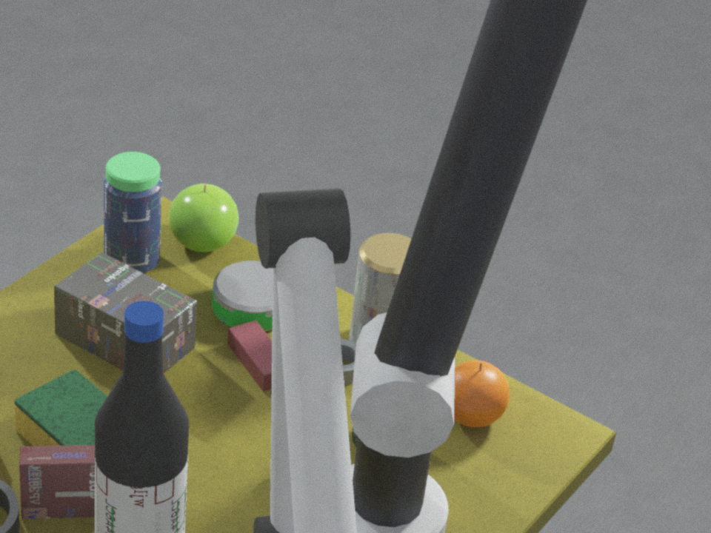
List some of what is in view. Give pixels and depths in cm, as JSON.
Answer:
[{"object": "box", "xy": [104, 306], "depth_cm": 166.5}, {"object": "jar", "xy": [132, 210], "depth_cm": 175.0}]

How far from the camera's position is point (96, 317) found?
5.475 ft

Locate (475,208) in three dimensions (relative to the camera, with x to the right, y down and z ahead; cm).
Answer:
(9.2, -4.4, 128.8)

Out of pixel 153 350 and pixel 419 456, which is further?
pixel 419 456

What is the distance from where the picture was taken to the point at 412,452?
142.7cm

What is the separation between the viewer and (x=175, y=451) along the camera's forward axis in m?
1.349

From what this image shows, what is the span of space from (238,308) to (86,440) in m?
0.251

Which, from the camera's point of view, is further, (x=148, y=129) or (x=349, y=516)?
(x=148, y=129)

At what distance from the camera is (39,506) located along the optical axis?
1.510 meters

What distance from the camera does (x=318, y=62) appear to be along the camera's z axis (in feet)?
11.725

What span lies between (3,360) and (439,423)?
1.665 ft

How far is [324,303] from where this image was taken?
3.897 feet

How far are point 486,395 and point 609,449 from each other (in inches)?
6.11

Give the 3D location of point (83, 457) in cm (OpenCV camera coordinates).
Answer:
(-24.1, 16.9, 149.0)

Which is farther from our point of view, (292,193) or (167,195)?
(167,195)

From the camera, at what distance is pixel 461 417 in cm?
164.2

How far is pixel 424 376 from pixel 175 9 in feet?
7.999

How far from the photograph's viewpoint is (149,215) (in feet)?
5.783
